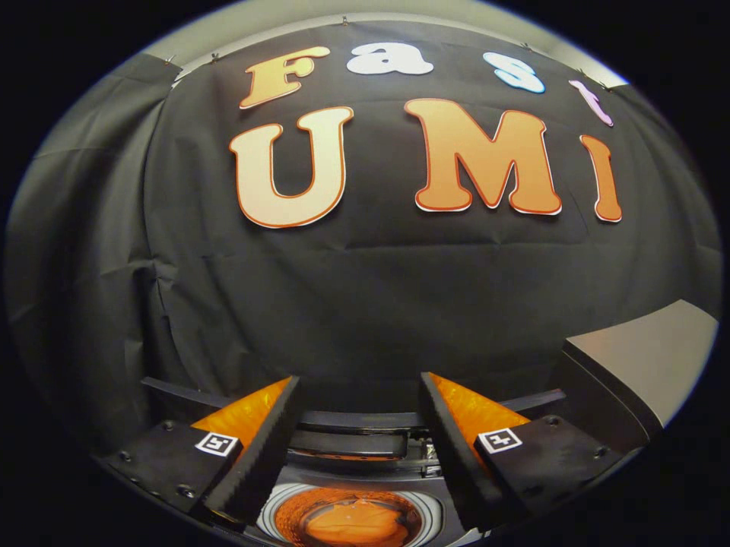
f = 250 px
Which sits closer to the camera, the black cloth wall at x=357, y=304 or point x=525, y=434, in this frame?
point x=525, y=434
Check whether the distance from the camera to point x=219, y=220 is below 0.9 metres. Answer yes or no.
yes
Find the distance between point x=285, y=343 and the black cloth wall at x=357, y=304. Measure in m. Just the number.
0.249
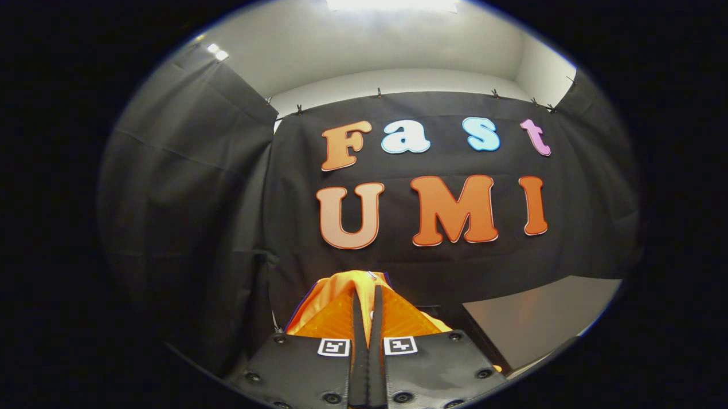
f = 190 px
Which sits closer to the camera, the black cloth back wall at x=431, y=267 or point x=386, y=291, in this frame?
point x=386, y=291
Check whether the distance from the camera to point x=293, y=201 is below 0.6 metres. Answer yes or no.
no
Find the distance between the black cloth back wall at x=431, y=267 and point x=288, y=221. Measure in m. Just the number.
0.737
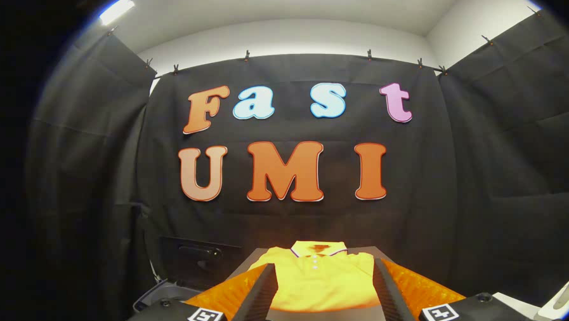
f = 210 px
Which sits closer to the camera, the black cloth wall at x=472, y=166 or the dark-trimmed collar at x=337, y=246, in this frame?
dark-trimmed collar
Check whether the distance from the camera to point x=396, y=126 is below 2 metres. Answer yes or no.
yes
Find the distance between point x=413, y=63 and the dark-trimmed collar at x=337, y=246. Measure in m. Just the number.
1.451
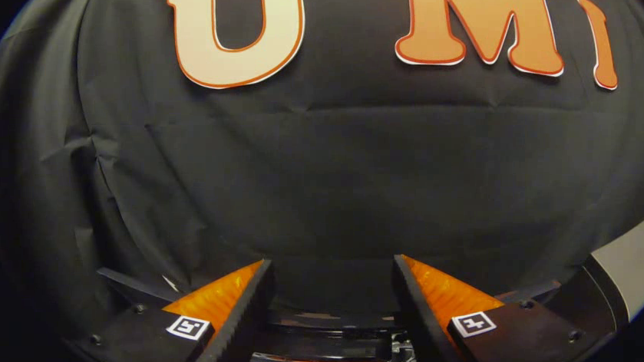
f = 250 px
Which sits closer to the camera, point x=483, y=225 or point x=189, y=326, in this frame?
point x=189, y=326
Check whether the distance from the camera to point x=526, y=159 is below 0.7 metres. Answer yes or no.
yes
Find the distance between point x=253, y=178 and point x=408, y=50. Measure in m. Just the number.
0.418
